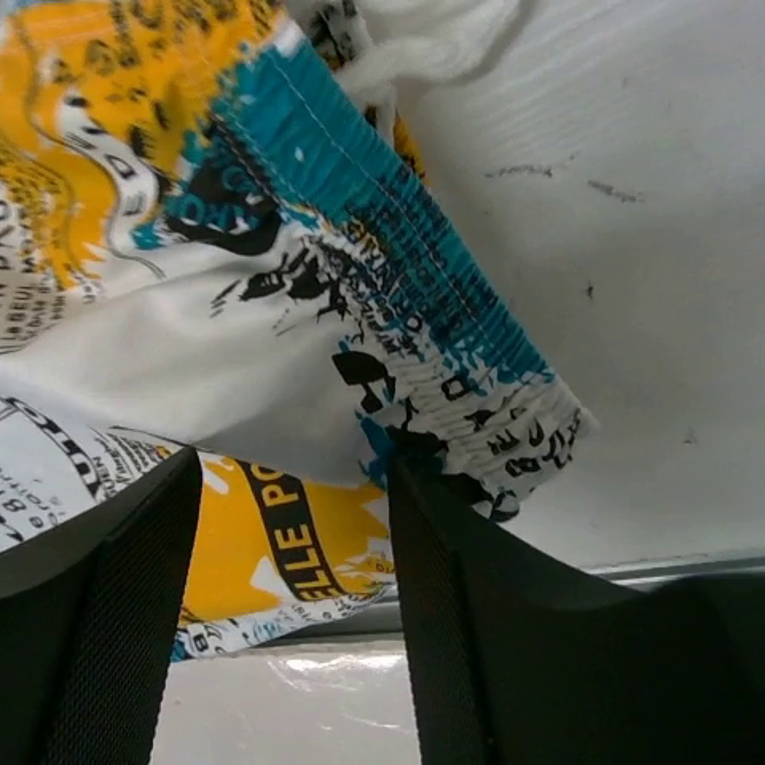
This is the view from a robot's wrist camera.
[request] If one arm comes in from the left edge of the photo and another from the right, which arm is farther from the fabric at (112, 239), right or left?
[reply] right
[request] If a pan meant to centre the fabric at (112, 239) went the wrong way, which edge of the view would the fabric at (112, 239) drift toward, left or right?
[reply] left
